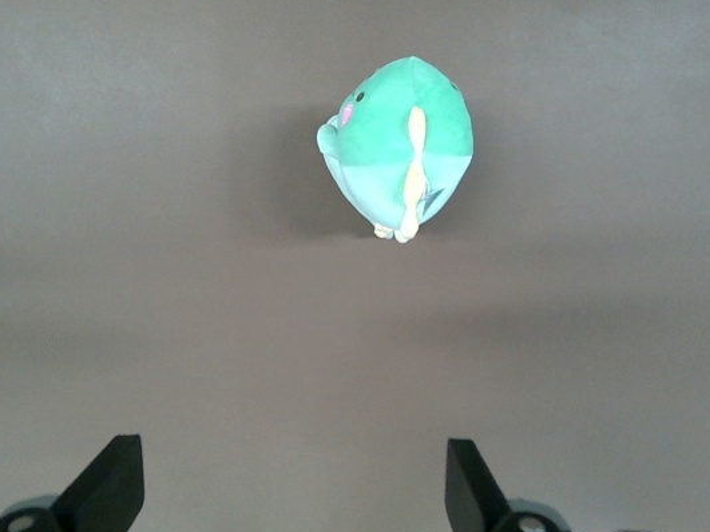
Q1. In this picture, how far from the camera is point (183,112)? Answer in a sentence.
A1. It's 51.8 centimeters away.

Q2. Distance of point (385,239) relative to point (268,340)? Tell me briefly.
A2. About 17.4 centimeters apart.

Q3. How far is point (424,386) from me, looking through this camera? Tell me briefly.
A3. Estimated at 60.7 centimeters.

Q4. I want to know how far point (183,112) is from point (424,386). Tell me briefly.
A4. Roughly 40.1 centimeters in a straight line.

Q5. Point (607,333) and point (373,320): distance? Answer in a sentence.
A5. The distance is about 27.0 centimeters.

